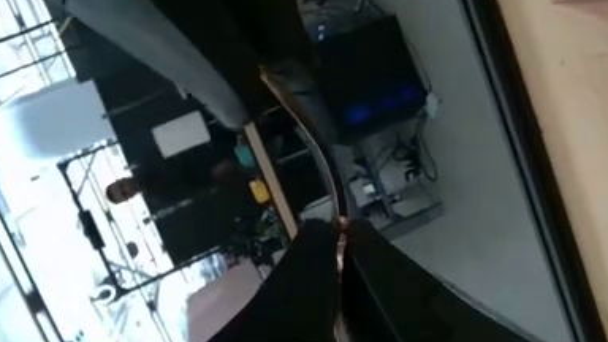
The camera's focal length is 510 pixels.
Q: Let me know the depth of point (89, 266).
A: Depth: 129 in.
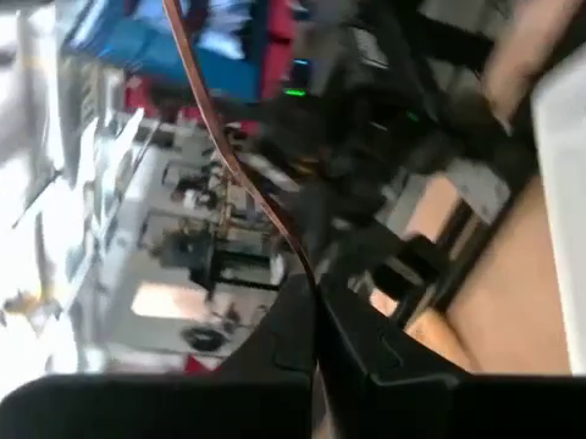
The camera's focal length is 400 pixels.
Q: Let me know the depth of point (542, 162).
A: Depth: 15 in.
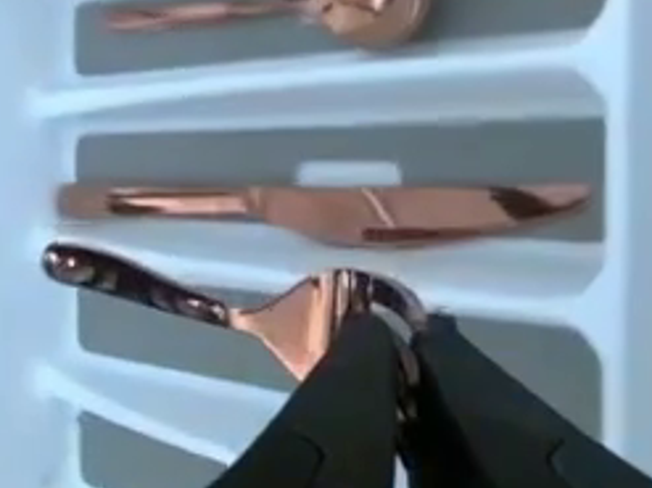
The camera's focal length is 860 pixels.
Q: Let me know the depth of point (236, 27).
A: Depth: 12 in.
